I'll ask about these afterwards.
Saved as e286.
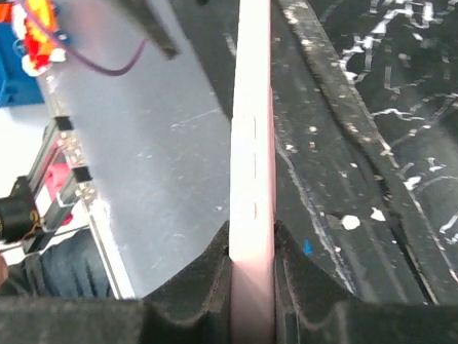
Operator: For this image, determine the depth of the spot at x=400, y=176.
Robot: Approx. 30.7 centimeters
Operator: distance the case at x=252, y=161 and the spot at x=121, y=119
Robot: Approx. 54.8 centimeters
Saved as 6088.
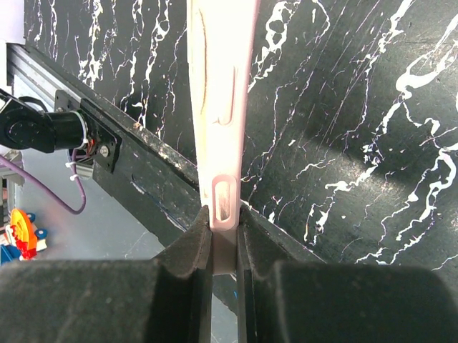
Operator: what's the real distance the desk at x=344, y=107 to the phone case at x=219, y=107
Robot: Approx. 19.7 centimeters
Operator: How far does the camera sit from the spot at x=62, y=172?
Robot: Approx. 58.3 centimeters
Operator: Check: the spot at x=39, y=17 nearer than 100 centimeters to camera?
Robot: Yes
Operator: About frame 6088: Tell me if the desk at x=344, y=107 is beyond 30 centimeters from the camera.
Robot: No
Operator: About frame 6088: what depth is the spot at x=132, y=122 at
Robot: Approx. 42.1 centimeters
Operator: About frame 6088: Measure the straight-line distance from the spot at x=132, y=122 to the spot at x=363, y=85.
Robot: Approx. 31.9 centimeters
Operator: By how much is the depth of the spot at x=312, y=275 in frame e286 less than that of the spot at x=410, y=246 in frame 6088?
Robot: 14.6 centimeters
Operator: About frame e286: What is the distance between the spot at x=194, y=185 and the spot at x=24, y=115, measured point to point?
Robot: Approx. 215.1 centimeters
